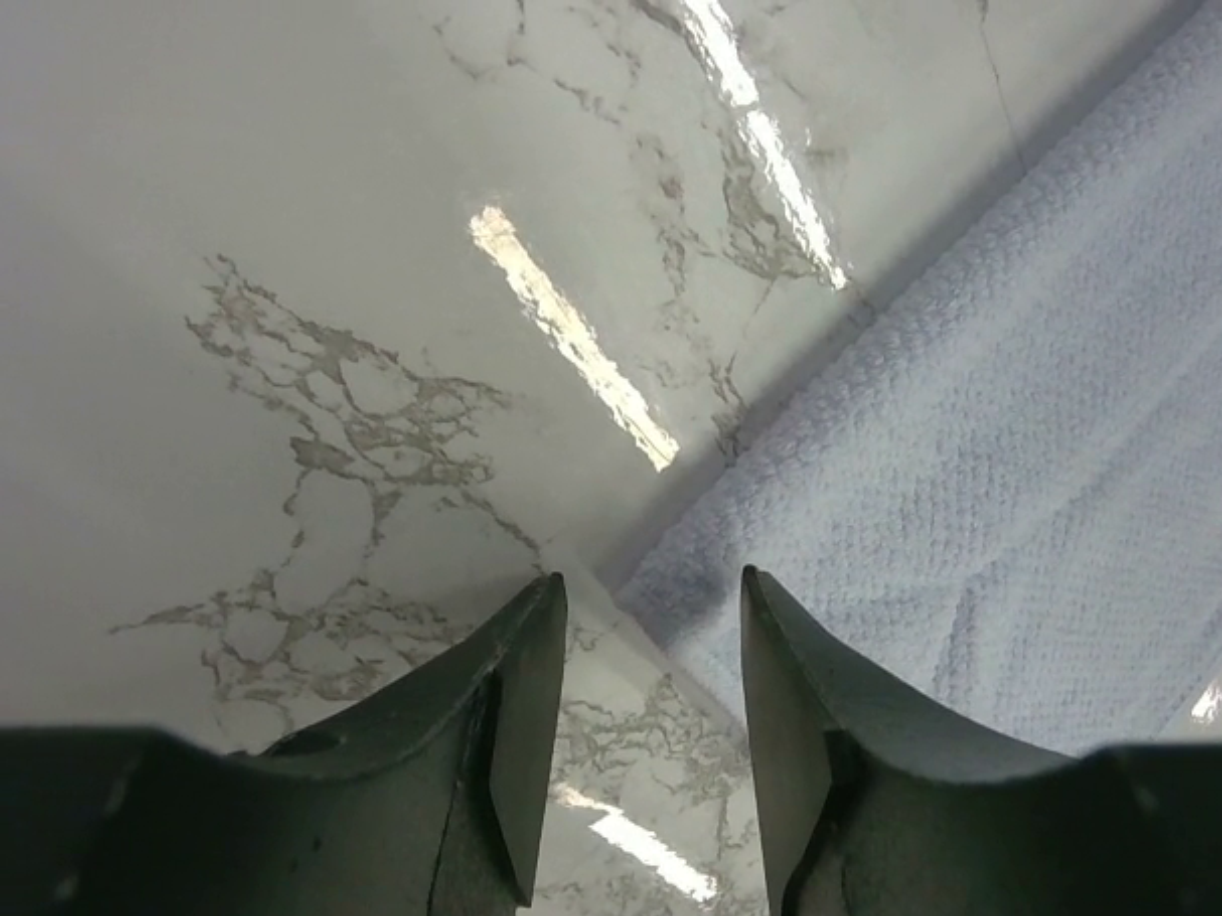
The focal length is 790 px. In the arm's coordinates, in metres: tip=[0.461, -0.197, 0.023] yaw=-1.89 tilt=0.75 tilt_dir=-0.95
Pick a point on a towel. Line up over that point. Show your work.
Towel: pixel (1021, 498)
Where the gripper would land: (620, 564)
Error right in the picture ≈ 0.116 m
Error up in the picture ≈ -0.003 m
Picture right, in the arm's axes = (cos(yaw), sin(yaw)) = (cos(-1.89), sin(-1.89)) = (-0.314, -0.949)
Picture up, in the arm's axes = (-sin(yaw), cos(yaw)) = (0.949, -0.314)
Move = error right × picture right + error up × picture up = 0.116 × (-0.314, -0.949) + (-0.003) × (0.949, -0.314) = (-0.039, -0.109) m
Goal = tip + move = (0.461, -0.197) + (-0.039, -0.109) = (0.422, -0.306) m
Distance to move = √((-0.039)² + (-0.109)²) = 0.116 m
Lined up before the move (within 0.02 m)? 0.116 ≥ 0.02, so no
